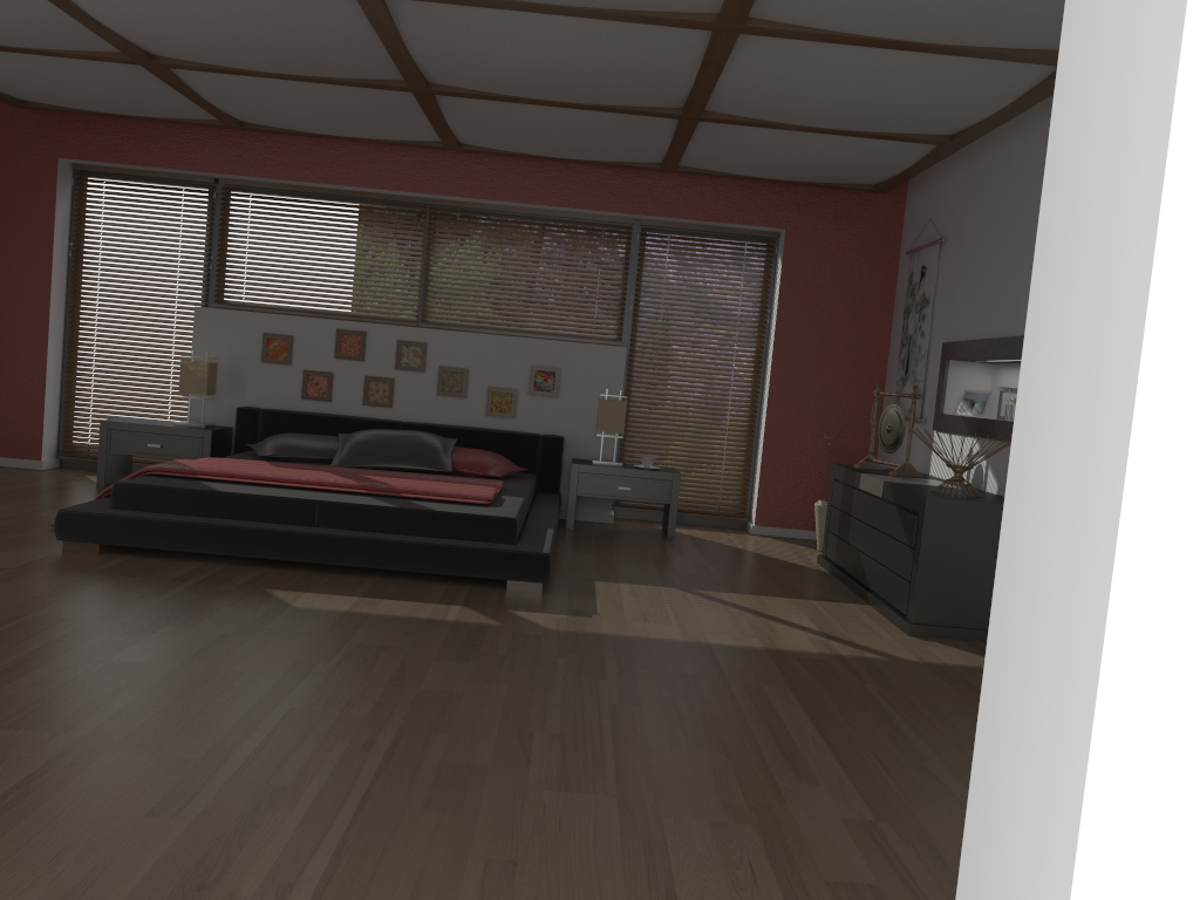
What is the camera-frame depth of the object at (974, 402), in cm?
580.9
